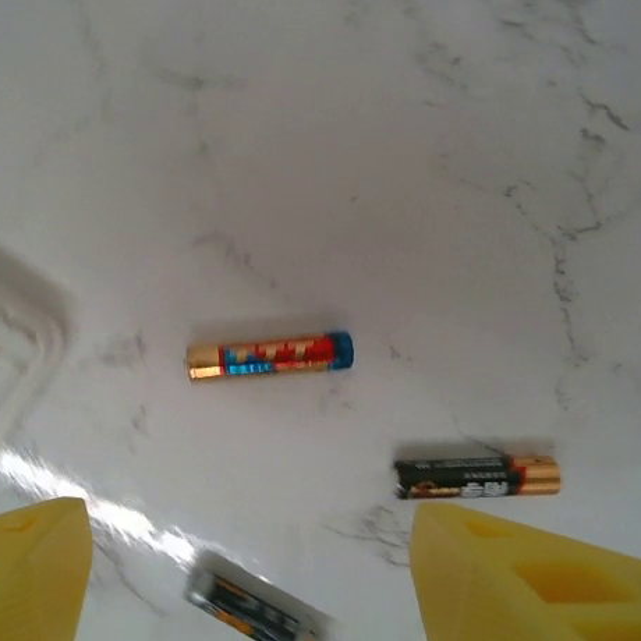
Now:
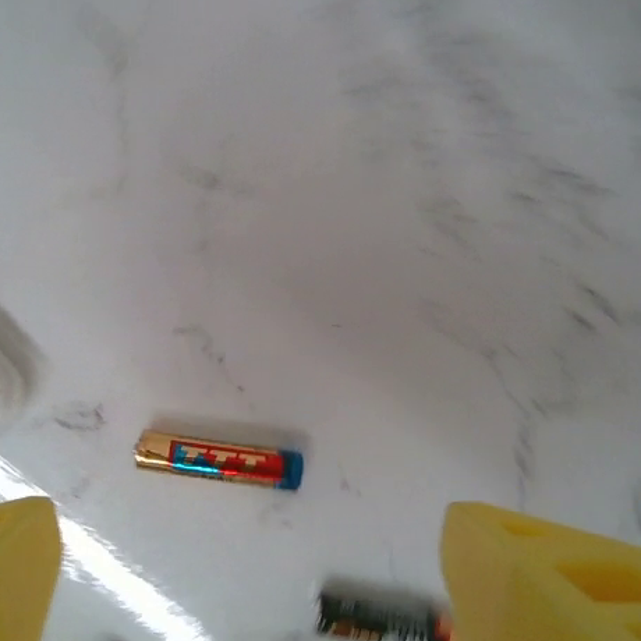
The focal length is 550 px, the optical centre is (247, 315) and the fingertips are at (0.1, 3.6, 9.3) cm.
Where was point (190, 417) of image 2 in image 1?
[229, 322]
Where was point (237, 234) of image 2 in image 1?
[233, 130]
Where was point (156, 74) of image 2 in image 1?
out of view
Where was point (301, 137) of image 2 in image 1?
[277, 15]
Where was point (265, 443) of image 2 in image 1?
[309, 330]
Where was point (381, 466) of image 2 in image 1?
[426, 327]
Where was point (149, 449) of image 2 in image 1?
[199, 360]
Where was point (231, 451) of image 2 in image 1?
[279, 343]
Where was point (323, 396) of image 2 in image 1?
[356, 272]
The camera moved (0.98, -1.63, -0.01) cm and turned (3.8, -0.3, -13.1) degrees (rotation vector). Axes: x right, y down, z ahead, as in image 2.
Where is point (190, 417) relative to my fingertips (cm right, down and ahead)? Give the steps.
In image 1: (229, 322)
Lens distortion: small
Corrected for the turn = (229, 322) rotated by (-3.8, 0.3, 13.1) degrees = (227, 354)
Shift in y = 354 - 417 = -63 px
Pixels from centre = 354 - 315 = 39 px
Depth = (focal length · move down - pixels from centre · move ahead) / shift = (550 · (-1.63) - 39 · (-0.01)) / (-63) = (-896.5 - (-0.39)) / (-63) = -896.11 / (-63) = 14.2 cm
Right of the camera = (x - centre x) · depth / focal length = (190 - 247) · 14.2 / 550 = -1.5 cm
Down from the camera = (y - centre y) · depth / focal length = (417 - 315) · 14.2 / 550 = 2.6 cm
Offset = (right, down, depth) - fingertips = (-1.5, 2.6, 14.2) - (0.1, 3.6, 9.3) = (-1.6, -1.0, 4.9) cm
Between the fingers? no
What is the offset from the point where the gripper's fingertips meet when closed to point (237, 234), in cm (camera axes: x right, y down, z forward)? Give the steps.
In image 1: (233, 130)
Lens distortion: small
Corrected for the turn = (233, 130) rotated by (-3.8, 0.3, 13.1) degrees = (273, 171)
Shift in y = 171 - 234 = -63 px
Pixels from centre = 171 - 315 = -144 px
Depth = (focal length · move down - pixels from centre · move ahead) / shift = (550 · (-1.63) - (-144) · (-0.01)) / (-63) = (-896.5 - 1.44) / (-63) = -897.94 / (-63) = 14.3 cm
Right of the camera = (x - centre x) · depth / focal length = (237 - 247) · 14.3 / 550 = -0.3 cm
Down from the camera = (y - centre y) · depth / focal length = (234 - 315) · 14.3 / 550 = -2.1 cm
Offset = (right, down, depth) - fingertips = (-0.3, -2.1, 14.3) - (0.1, 3.6, 9.3) = (-0.4, -5.7, 5.0) cm
Between the fingers? no
